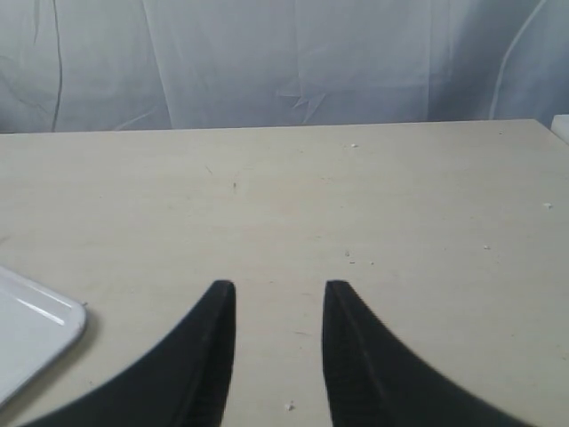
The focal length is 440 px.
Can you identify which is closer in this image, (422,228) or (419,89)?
(422,228)

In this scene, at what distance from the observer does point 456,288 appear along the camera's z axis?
369 mm

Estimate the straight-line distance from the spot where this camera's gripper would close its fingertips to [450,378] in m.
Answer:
0.231

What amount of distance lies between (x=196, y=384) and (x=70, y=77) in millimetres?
812

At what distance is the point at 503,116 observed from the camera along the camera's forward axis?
0.725m

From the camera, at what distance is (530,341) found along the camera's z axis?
0.322 meters

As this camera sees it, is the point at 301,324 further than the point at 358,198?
No

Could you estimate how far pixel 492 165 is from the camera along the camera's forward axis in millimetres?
543

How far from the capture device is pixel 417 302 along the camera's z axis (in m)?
0.358

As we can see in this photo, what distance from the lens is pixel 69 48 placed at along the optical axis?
732 mm

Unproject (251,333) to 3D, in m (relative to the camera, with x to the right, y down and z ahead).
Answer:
(-0.025, 0.107, 0.339)

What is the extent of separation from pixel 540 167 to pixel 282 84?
39.2cm

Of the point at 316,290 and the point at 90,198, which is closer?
the point at 316,290

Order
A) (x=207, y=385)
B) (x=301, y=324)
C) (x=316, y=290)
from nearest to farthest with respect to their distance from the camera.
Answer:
(x=207, y=385)
(x=301, y=324)
(x=316, y=290)

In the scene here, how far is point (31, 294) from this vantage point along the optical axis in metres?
0.378

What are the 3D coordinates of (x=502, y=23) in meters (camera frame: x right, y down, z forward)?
(0.320, -0.249, 0.644)

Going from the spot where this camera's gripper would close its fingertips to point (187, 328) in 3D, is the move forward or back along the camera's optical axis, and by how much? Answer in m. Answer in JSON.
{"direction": "back", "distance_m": 0.032}

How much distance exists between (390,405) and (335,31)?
666 millimetres

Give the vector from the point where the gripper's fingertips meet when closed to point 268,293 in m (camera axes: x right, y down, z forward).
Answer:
(-0.011, 0.052, 0.254)

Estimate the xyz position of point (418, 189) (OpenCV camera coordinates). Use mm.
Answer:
(155, -6, 502)

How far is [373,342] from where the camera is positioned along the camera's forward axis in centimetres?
8.5

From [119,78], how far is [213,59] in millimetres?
173

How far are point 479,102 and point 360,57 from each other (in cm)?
21.0

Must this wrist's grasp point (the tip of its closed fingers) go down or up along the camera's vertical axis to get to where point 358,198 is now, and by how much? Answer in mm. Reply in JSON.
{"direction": "up", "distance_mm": 27}

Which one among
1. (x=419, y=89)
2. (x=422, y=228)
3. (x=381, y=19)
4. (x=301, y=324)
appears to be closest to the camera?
(x=301, y=324)

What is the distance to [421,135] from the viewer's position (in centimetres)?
62.5

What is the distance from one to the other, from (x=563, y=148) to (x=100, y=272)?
573mm
